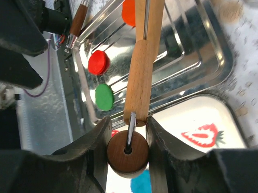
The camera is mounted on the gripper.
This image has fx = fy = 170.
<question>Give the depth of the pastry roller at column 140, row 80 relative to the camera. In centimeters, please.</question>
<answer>15.7</answer>
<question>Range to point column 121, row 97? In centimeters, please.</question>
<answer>38.7</answer>
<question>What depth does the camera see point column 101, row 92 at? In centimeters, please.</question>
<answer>42.4</answer>
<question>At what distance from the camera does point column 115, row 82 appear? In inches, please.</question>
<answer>15.7</answer>
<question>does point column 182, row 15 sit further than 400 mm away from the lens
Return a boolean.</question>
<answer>false</answer>
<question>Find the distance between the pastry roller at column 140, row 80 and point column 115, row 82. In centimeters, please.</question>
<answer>24.5</answer>
